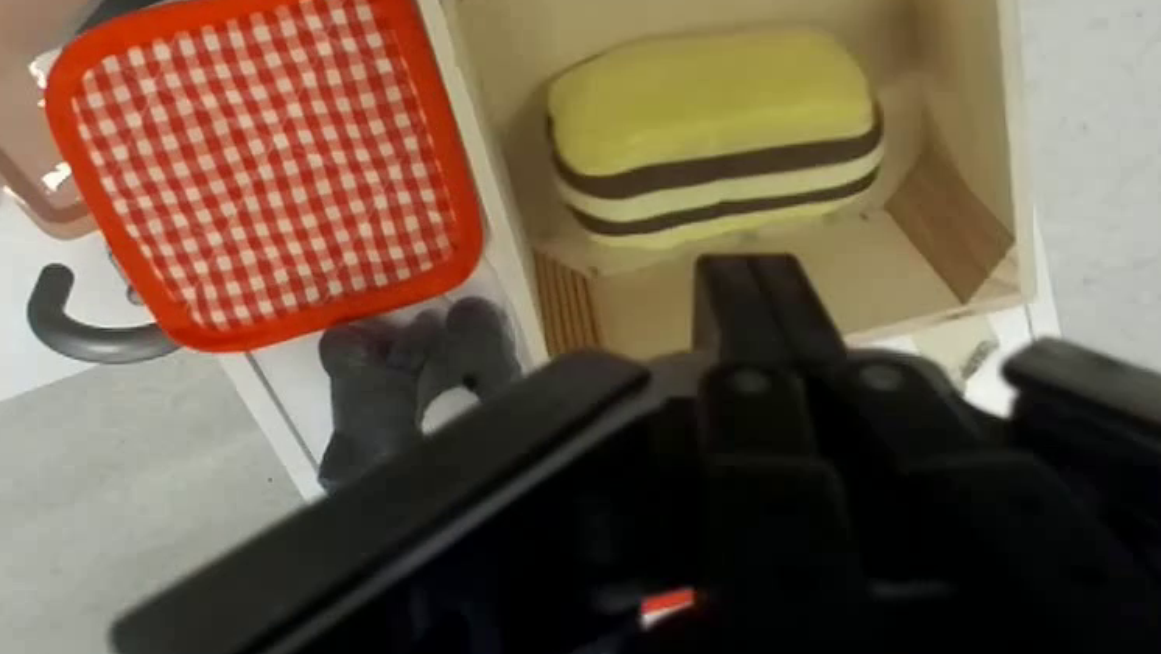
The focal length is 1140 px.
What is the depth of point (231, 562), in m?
0.10
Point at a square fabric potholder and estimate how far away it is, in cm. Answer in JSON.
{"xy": [263, 156], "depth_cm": 32.6}
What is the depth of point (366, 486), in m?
0.11
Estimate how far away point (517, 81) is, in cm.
32.2
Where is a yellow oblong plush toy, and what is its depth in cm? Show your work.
Position in the image: (713, 98)
Opposite edges: (553, 170), (876, 94)
Size in pixels = √((876 - 553)² + (170 - 94)²) = 332 px
Actual size ≈ 8.4 cm
Distance = focal length · actual size / size in pixels = 1140 · 8.4 / 332 = 28.8 cm
